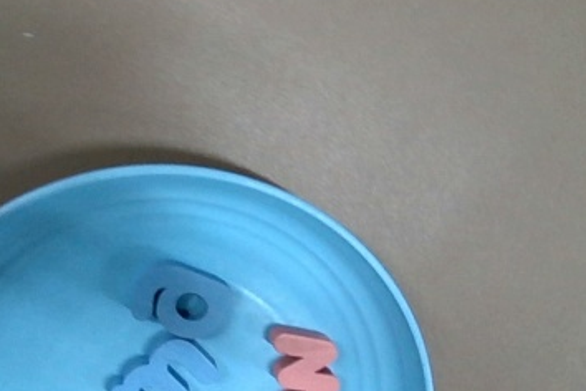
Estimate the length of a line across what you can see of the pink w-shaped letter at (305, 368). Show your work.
Real size ≈ 2.0 cm
Edges: (274, 373), (327, 366)
Apparent size = √((327 − 274)² + (373 − 366)²) = 53 px
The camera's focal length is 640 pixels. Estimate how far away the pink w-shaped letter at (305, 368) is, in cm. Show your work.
Distance = focal length × real size / apparent size = 640 × 2.0 / 53 = 24.2 cm
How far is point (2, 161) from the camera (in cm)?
21.7
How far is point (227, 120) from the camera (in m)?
0.22
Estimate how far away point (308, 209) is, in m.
0.21
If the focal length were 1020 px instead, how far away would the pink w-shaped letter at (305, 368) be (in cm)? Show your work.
Distance = focal length × real size / apparent size = 1020 × 2.0 / 53 = 38.5 cm
